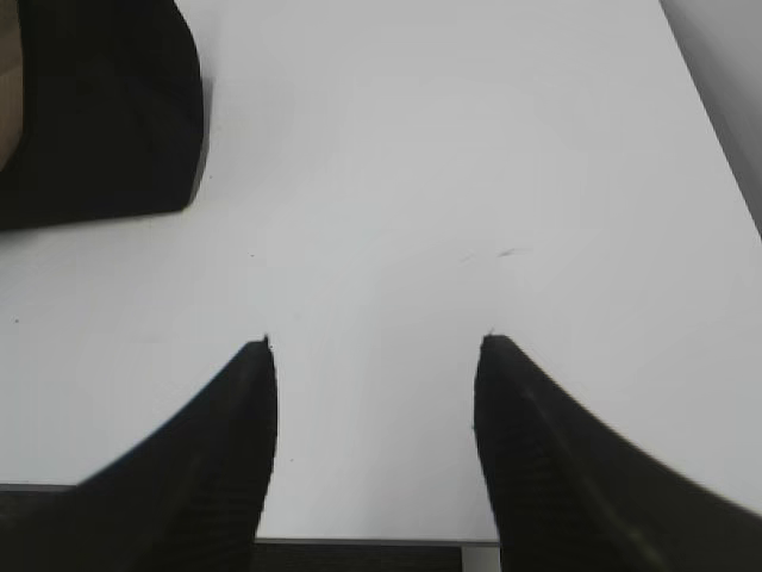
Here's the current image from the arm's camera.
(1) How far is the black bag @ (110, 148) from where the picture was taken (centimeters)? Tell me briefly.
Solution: Roughly 35.9 cm from the viewpoint.
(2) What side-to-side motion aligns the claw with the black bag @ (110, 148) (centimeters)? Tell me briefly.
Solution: 15.8 cm to the left, approximately.
